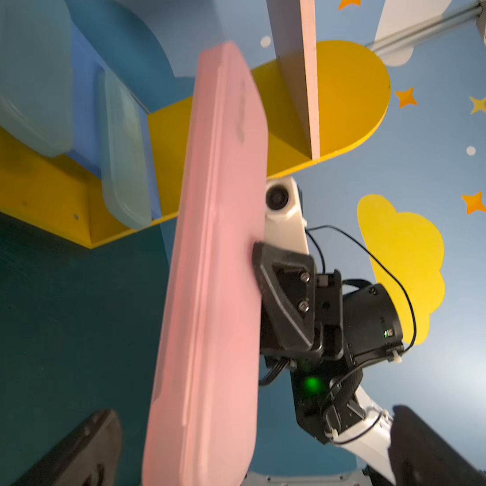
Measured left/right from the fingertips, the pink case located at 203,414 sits 0.8 inches to the left.
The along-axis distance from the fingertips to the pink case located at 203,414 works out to 0.4 inches.
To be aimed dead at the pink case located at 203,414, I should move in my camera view down.
